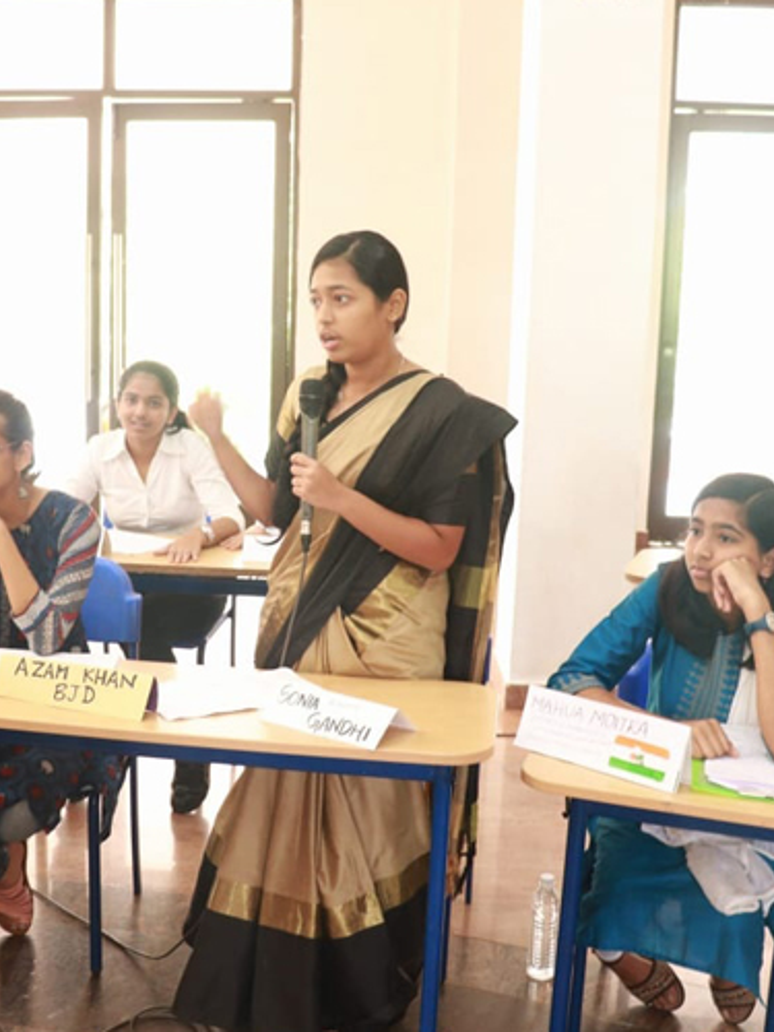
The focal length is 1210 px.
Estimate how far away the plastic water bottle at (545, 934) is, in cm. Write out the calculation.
Opposite edges: (547, 873), (539, 983)
Physical span ≈ 23.3 cm
Apparent span = √((547 - 539)² + (983 - 873)²) = 110 px
Distance from the camera = focal length × physical span / apparent span = 1210 × 23.3 / 110 = 256.3 cm
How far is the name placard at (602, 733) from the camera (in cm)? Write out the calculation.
Opposite edges: (522, 713), (689, 763)
Physical span ≈ 26.7 cm
Apparent span = √((689 - 522)² + (763 - 713)²) = 174 px
Distance from the camera = focal length × physical span / apparent span = 1210 × 26.7 / 174 = 185.7 cm
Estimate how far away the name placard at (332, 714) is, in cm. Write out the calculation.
Opposite edges: (261, 680), (408, 727)
Physical span ≈ 24.0 cm
Apparent span = √((408 - 261)² + (727 - 680)²) = 154 px
Distance from the camera = focal length × physical span / apparent span = 1210 × 24.0 / 154 = 188.6 cm
